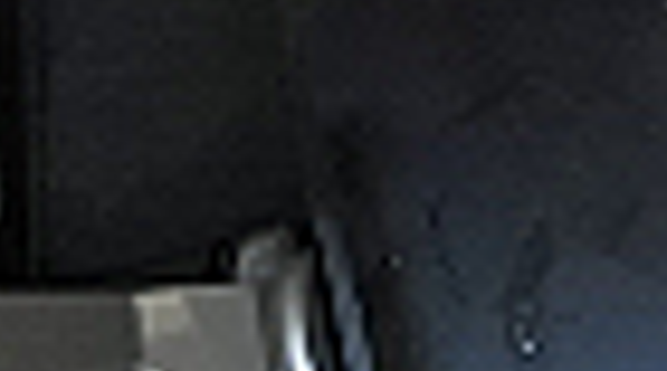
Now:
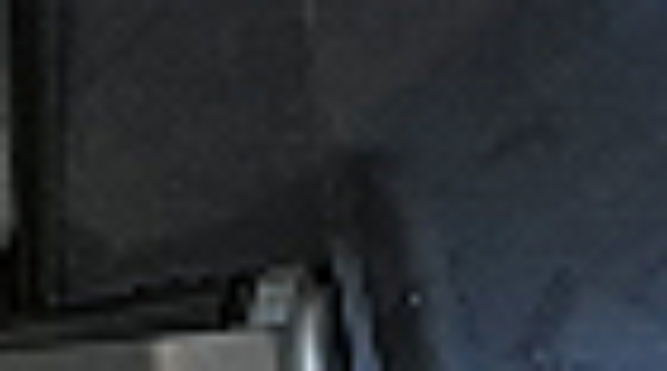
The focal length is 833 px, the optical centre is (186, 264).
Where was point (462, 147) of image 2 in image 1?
[436, 108]
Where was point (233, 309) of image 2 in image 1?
[215, 272]
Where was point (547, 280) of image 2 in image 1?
[526, 234]
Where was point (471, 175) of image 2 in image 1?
[447, 135]
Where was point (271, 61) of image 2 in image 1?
[247, 36]
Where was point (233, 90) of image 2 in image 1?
[210, 66]
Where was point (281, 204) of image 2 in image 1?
[261, 175]
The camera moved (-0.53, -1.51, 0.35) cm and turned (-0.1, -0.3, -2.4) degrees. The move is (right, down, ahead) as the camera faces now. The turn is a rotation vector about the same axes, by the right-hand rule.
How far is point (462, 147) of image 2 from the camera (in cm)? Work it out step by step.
Same point in image 1: (436, 108)
Lens distortion: small
Corrected for the turn = (436, 108) rotated by (0.1, 0.3, 2.4) degrees = (447, 117)
Disparity in y = 117 − 147 = -30 px
Pixels from centre = 117 − 264 = -147 px
Depth = (focal length × move down − pixels from centre × move ahead) ÷ disparity = (833 × (-1.51) − (-147) × 0.35) ÷ (-30) = (-1257.83 − (-51.45)) ÷ (-30) = -1206.38 ÷ (-30) = 40.2 cm
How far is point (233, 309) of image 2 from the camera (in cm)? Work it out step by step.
Same point in image 1: (215, 272)
Lens distortion: small
Corrected for the turn = (215, 272) rotated by (0.1, 0.3, 2.4) degrees = (219, 272)
Disparity in y = 272 − 309 = -37 px
Pixels from centre = 272 − 264 = 8 px
Depth = (focal length × move down − pixels from centre × move ahead) ÷ disparity = (833 × (-1.51) − 8 × 0.35) ÷ (-37) = (-1257.83 − 2.8) ÷ (-37) = -1260.63 ÷ (-37) = 34.1 cm
